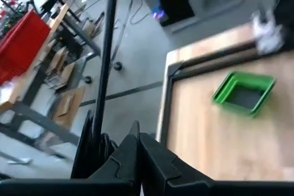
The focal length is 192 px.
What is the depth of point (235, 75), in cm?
55.7
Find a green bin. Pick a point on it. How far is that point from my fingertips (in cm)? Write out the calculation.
Where the fingertips would meet: at (138, 141), depth ≈ 11.0 cm
Green bin: at (244, 93), depth ≈ 53.6 cm
Forward = object depth - fingertip depth = 53.6 - 11.0 = 42.6 cm
Right of the fingertips ≈ 33.9 cm
Down from the fingertips ≈ -6.1 cm
Straight-line distance = sqrt(forward^2 + right^2 + down^2) = sqrt(42.6^2 + 33.9^2 + (-6.1)^2) = 54.8 cm
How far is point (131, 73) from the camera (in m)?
2.38
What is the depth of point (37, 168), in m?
2.46
